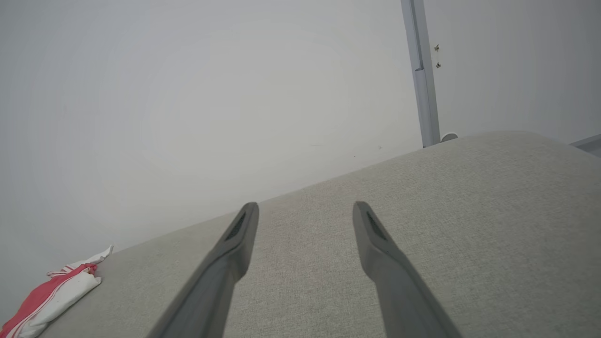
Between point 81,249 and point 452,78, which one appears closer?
point 452,78

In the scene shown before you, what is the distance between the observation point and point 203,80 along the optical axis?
489 millimetres

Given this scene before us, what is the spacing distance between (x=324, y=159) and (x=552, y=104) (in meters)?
0.599

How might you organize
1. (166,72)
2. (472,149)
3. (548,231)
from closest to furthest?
(548,231), (472,149), (166,72)

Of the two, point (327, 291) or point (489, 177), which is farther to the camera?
point (489, 177)

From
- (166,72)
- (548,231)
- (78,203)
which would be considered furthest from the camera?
(78,203)

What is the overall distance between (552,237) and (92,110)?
790 millimetres

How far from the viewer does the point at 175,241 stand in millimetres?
459

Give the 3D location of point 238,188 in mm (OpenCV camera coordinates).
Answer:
(-157, 52, 602)

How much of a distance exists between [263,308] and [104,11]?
0.597m

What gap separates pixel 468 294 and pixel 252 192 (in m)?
0.495

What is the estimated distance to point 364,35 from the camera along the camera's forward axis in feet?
1.515

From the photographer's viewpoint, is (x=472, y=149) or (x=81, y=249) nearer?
(x=472, y=149)

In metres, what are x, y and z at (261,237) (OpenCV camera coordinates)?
(-0.056, 0.105, 0.350)

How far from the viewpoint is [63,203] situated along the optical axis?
62.6cm

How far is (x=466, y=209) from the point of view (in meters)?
0.259

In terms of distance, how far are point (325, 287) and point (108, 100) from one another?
58.7 cm

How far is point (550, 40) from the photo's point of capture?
1.627 feet

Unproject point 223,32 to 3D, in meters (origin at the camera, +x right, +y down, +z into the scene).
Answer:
(-0.149, -0.269, 0.453)

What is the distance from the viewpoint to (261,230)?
36.7 cm

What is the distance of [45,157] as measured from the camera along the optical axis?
562mm

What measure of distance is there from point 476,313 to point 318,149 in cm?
42.5

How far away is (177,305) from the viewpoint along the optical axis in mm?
62
